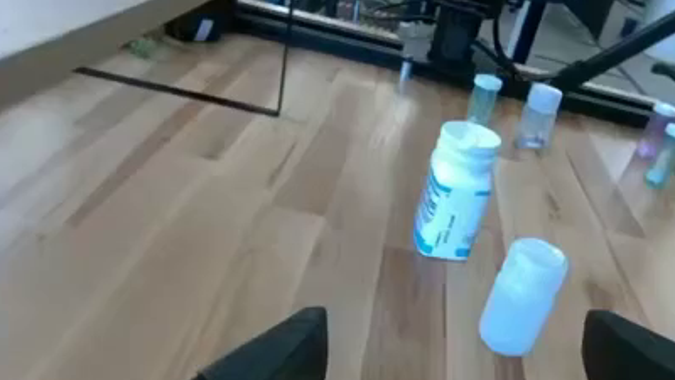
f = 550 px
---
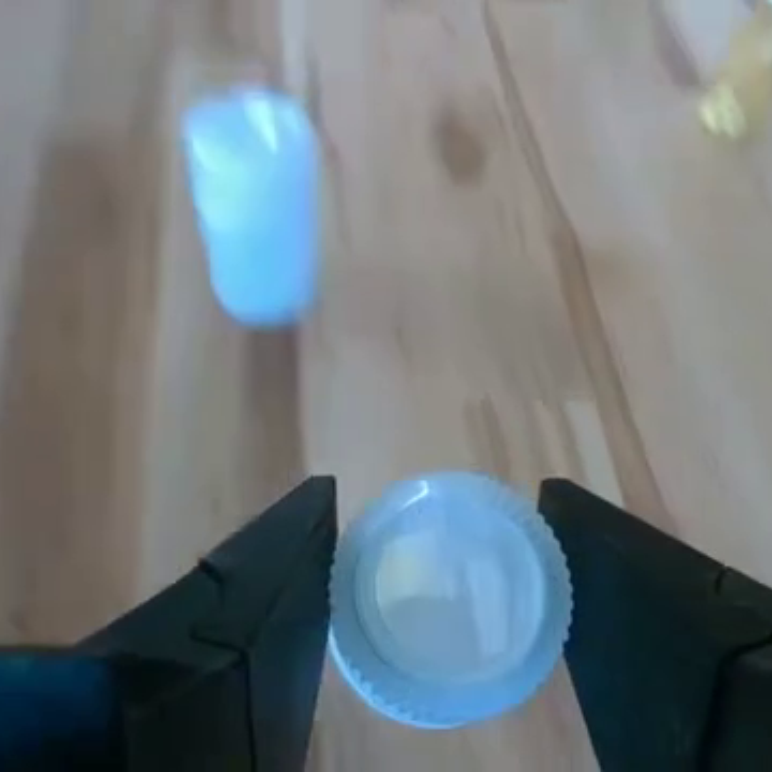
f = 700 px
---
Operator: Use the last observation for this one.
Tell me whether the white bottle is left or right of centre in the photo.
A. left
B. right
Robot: A.
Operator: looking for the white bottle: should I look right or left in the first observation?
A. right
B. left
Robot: A.
